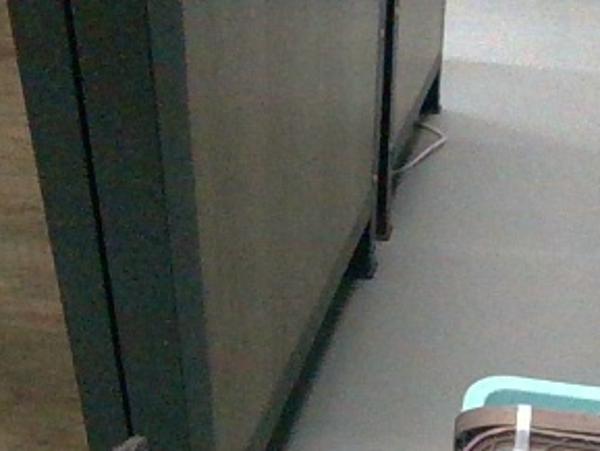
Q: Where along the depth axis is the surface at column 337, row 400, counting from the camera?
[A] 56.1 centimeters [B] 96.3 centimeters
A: B
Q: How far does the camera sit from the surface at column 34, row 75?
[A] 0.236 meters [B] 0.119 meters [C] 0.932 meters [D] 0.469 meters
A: D
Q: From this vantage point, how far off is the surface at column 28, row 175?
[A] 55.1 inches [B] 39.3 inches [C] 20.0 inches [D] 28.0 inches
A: C
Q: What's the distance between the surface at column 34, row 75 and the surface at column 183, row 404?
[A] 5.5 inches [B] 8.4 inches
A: B
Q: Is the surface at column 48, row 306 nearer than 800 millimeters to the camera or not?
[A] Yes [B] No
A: A
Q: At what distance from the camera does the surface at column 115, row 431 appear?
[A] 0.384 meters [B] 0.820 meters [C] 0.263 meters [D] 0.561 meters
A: D
